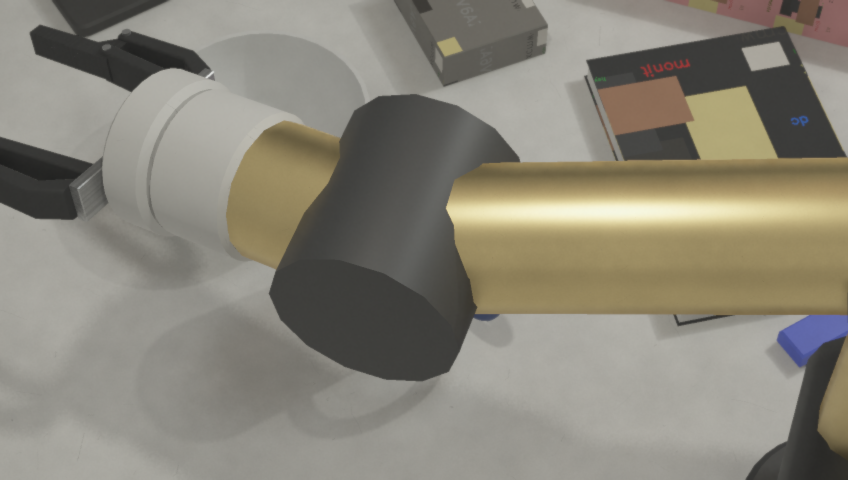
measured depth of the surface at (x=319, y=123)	107.5 cm
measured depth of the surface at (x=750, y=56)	110.0 cm
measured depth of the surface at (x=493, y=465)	94.3 cm
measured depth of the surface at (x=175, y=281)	101.6 cm
